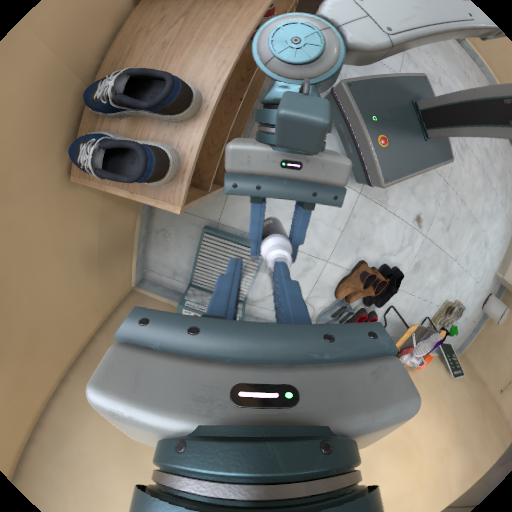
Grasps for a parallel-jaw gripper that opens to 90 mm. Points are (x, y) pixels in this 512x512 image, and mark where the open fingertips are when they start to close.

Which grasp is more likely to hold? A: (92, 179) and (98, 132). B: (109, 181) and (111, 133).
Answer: B

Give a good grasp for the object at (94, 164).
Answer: [[117, 185], [127, 134]]

